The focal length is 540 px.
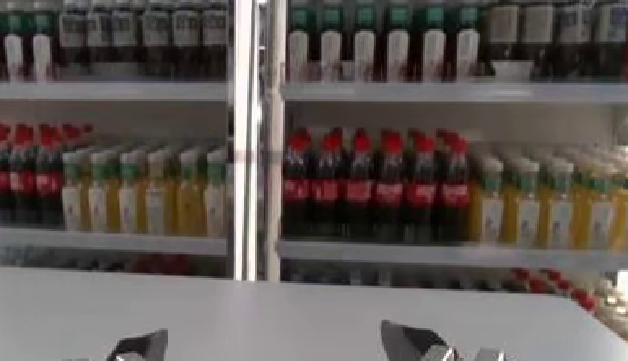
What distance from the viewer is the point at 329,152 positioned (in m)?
1.237

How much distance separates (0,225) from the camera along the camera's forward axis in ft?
4.217

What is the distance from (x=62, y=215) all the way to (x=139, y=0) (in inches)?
21.70

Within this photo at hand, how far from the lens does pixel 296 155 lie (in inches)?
48.15

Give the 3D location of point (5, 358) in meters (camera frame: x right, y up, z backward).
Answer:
(-0.296, -0.170, -0.480)

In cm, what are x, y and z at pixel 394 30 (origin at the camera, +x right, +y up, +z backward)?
(16.9, 32.2, -121.4)

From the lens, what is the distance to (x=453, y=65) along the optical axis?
1228 mm

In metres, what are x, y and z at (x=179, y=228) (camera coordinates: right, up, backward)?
(-0.324, -0.115, -1.268)

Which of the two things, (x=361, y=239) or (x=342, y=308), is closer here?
(x=342, y=308)

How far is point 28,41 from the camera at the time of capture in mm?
1271

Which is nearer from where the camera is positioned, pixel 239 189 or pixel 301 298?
pixel 301 298

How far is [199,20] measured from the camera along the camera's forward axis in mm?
1252

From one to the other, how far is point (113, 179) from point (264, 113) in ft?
1.384

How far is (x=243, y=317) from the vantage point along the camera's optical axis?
0.605 metres

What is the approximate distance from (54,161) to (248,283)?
79.9cm

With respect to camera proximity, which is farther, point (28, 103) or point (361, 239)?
point (28, 103)

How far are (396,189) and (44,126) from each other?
1009 mm

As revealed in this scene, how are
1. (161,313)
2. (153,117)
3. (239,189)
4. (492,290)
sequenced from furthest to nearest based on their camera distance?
(153,117)
(492,290)
(239,189)
(161,313)

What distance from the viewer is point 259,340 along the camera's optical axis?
549mm

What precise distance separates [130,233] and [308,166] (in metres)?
0.456

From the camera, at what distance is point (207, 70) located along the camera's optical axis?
1.272 metres

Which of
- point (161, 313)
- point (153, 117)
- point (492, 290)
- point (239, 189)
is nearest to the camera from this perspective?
point (161, 313)

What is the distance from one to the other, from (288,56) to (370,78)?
0.187 m
